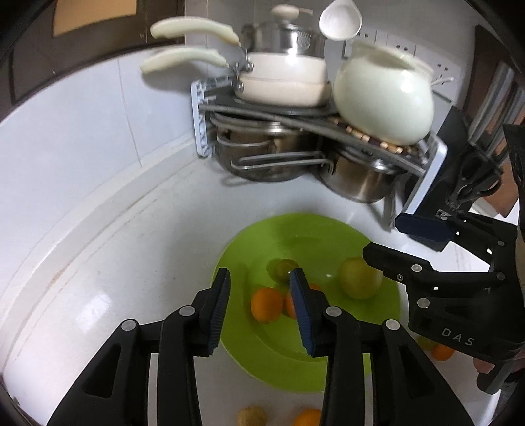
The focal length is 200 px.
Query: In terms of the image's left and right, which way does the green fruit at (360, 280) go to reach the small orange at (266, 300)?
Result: Left.
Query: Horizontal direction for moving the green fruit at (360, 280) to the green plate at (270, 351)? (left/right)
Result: Left.
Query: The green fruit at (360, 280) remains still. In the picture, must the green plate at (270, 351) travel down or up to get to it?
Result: Up.
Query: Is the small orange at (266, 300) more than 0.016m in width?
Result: Yes.
